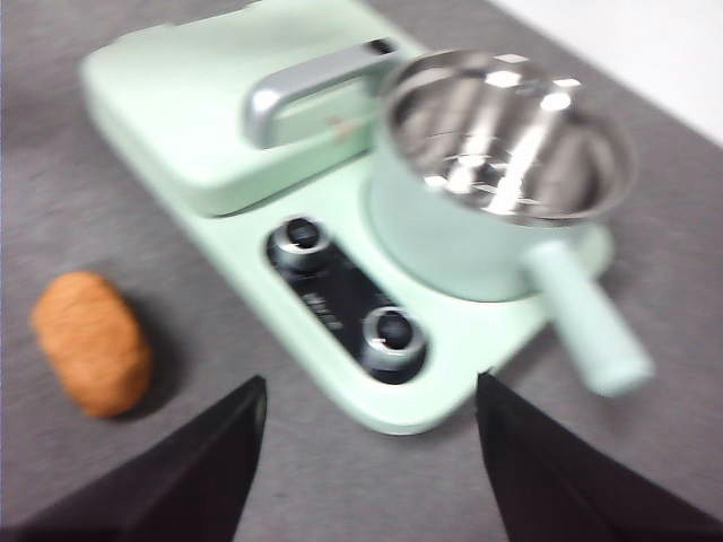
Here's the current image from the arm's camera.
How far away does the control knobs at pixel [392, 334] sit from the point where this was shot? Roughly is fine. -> 293mm
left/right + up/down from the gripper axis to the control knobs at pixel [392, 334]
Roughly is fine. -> 12mm right, 69mm down
